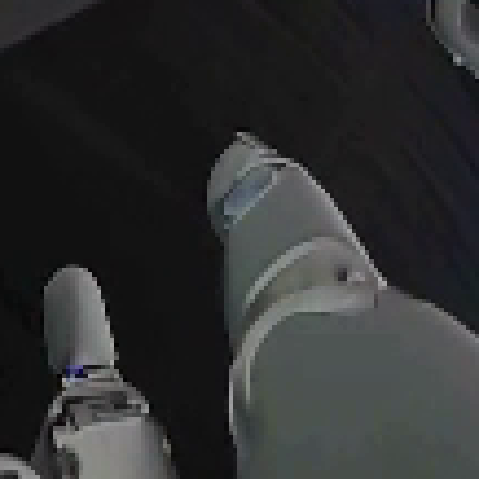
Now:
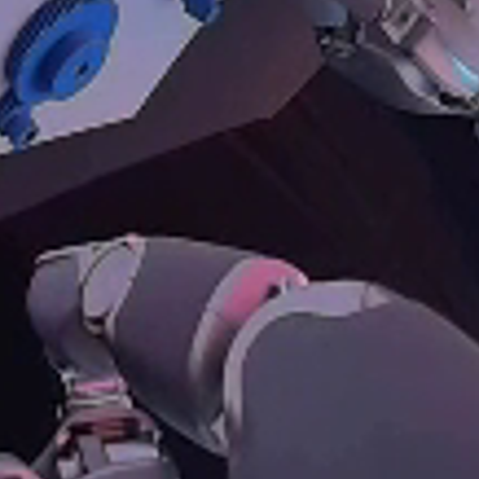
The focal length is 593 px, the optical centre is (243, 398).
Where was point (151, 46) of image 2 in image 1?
out of view
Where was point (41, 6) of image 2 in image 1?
out of view
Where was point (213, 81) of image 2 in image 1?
out of view
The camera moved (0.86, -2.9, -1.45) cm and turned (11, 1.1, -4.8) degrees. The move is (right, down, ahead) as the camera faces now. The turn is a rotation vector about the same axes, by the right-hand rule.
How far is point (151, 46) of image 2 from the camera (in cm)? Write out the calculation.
Same point in image 1: out of view, so can't triangulate
Depth ≈ 35.5 cm
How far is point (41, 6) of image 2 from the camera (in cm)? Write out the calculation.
Same point in image 1: out of view, so can't triangulate
Depth ≈ 23.4 cm
